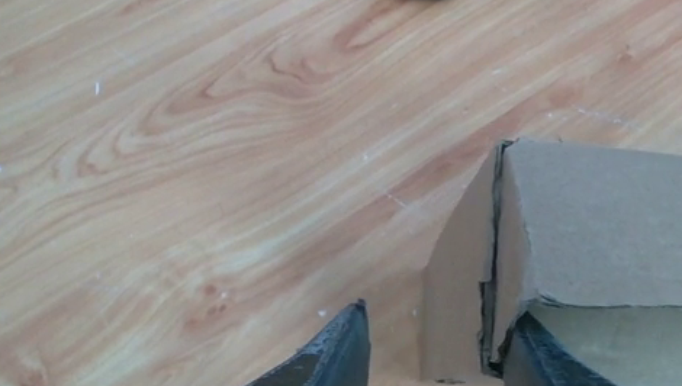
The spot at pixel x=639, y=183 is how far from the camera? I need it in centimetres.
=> 15.2 cm
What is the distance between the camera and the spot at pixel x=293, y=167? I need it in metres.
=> 0.352 m
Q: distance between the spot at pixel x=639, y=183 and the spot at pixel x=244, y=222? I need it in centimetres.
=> 23.0 cm
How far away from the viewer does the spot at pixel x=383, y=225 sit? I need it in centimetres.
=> 34.0 cm
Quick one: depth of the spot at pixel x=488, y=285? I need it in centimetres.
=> 15.7 cm
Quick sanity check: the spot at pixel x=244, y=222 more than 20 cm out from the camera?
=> Yep
